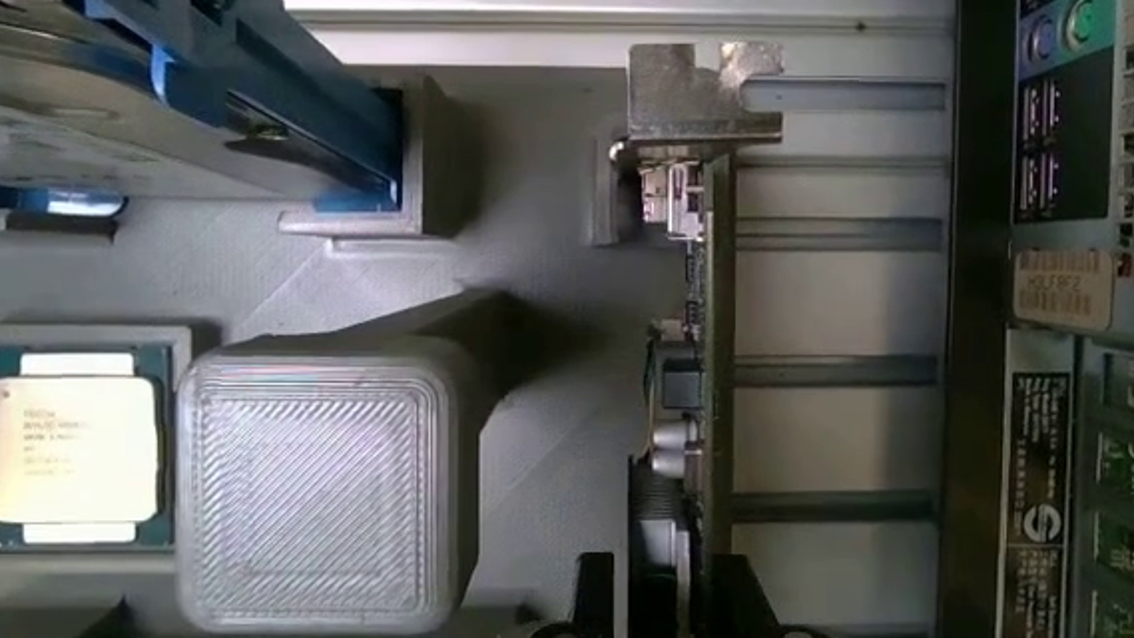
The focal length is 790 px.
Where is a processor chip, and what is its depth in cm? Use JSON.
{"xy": [74, 445], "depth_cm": 20.0}
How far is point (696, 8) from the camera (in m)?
0.223
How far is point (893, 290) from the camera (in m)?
0.227
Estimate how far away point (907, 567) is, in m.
0.228
